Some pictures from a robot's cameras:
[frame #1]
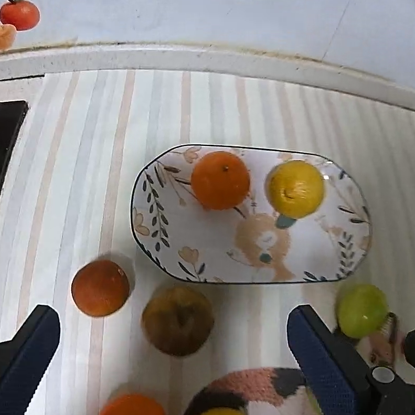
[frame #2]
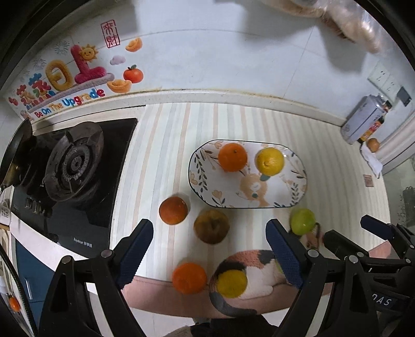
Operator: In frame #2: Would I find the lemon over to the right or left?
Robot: Right
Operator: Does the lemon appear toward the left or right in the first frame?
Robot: Right
